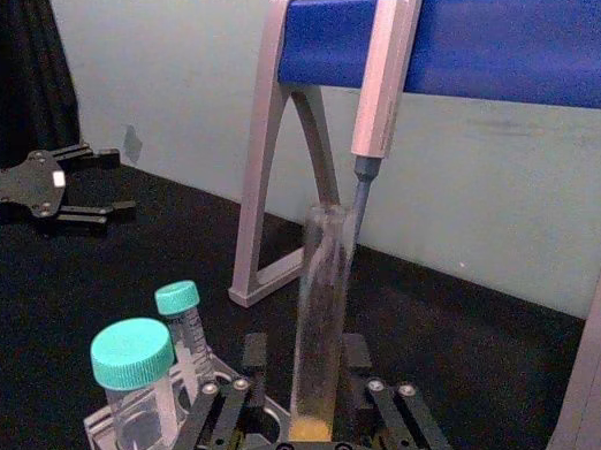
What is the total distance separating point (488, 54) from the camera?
10.81 inches

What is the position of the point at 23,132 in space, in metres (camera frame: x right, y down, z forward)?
(-0.575, -0.191, 0.908)

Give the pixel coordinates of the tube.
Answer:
[322,320]

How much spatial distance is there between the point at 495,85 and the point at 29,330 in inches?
16.85

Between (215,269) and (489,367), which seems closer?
(489,367)

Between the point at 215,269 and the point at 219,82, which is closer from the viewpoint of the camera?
the point at 215,269

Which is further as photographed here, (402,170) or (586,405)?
(402,170)

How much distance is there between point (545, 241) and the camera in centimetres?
41.5

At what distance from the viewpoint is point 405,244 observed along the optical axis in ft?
1.68

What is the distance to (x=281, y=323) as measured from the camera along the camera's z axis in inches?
16.28

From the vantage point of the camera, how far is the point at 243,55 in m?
0.58

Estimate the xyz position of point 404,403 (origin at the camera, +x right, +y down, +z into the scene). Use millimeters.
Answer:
(30, 52, 134)

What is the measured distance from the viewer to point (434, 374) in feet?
1.16

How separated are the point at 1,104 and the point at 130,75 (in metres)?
0.32

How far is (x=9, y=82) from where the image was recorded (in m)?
0.87

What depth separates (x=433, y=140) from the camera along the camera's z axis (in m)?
0.45

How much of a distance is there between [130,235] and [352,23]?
39.8 cm

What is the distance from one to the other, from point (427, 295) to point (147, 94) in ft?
1.85
